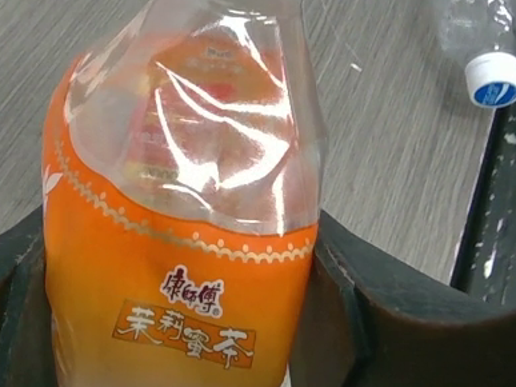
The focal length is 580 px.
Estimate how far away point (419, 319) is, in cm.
6.2
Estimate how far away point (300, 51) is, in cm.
11.0
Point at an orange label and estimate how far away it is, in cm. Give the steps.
Pixel: (176, 292)
Edge pixels: (46, 261), (310, 261)
Apparent size = 310 - 46 = 264 px
Real size ≈ 4.7 cm
Depth = focal length × real size / apparent size = 580 × 4.7 / 264 = 10.3 cm
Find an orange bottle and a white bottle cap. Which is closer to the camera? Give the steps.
Orange bottle: pixel (184, 127), depth ≈ 9.8 cm
White bottle cap: pixel (495, 86), depth ≈ 35.2 cm
Compare the depths: 9.8 < 35.2
Closer: orange bottle
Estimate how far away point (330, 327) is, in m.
0.091
